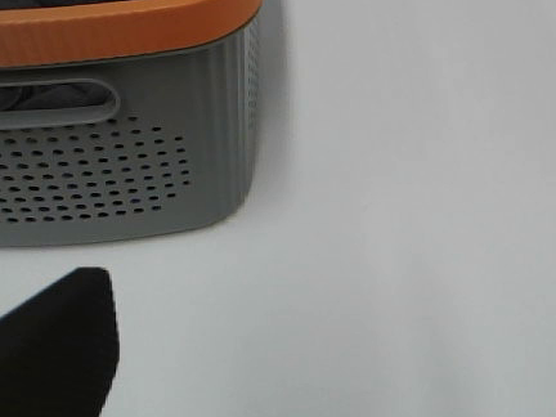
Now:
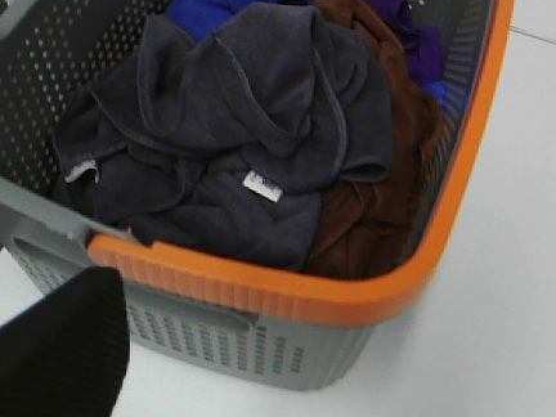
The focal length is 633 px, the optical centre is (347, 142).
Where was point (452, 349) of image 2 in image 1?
[332, 159]
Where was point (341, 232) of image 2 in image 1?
hidden
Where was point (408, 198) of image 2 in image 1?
hidden
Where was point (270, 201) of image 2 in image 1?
hidden
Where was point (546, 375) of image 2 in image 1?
[416, 150]
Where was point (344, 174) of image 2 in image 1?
hidden
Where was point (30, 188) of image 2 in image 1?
out of view
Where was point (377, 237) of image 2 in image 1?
hidden
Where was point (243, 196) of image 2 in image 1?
hidden
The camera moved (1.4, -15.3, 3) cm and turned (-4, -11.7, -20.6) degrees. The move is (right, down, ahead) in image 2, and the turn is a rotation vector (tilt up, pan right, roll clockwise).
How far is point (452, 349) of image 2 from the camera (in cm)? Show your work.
In image 1: (332, 159)
Lens distortion: small
With the camera's turn undone = (332, 159) rotated by (4, 11.7, 20.6) degrees = (463, 132)
Parallax in y = 132 - 349 = -217 px
Pixels from centre = 132 - 142 = -10 px
Depth = (focal length * move down - pixels from centre * move ahead) / parallax = (633 * (-15.3) - (-10) * 3) / (-217) = (-9684.9 - (-30)) / (-217) = -9654.9 / (-217) = 44.5 cm
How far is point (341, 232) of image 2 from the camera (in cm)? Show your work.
In image 1: hidden, so can't triangulate
Estimated depth ≈ 40.1 cm
